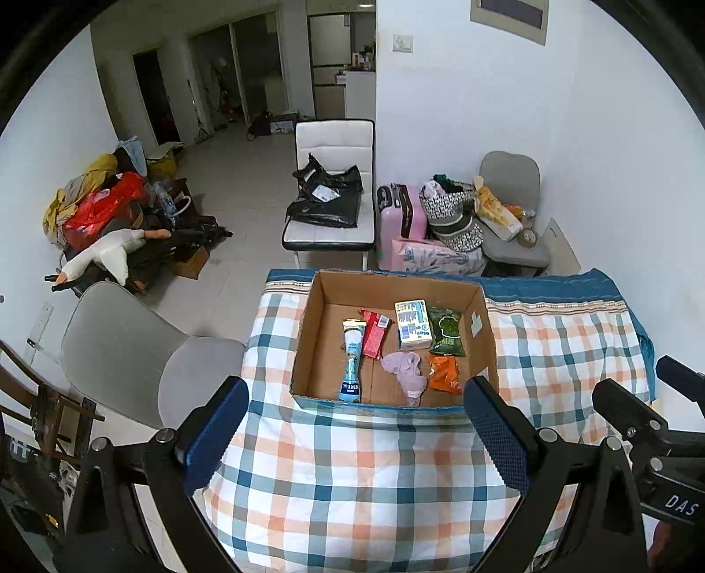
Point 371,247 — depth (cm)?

117.4 cm

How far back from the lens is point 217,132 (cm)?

352.2 cm

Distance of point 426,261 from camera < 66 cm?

nope

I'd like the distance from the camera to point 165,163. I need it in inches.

94.4 in

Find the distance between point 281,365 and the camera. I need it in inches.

20.0 in

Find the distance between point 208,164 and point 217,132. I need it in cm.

152.4 cm

